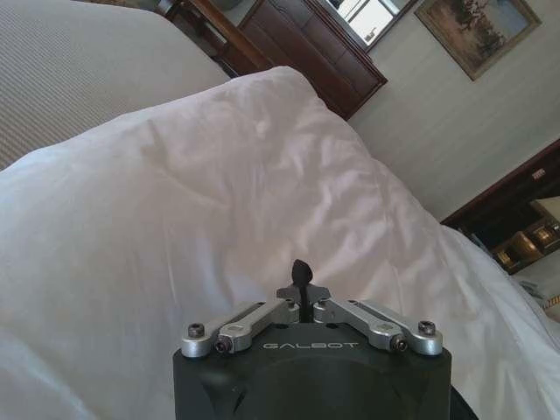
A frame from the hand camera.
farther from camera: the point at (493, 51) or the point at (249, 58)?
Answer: The point at (493, 51)
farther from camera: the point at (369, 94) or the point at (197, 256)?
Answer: The point at (369, 94)
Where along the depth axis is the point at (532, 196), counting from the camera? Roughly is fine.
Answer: 10 feet
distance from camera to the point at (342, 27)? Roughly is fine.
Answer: 9 feet
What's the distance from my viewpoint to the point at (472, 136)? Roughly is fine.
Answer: 11 feet
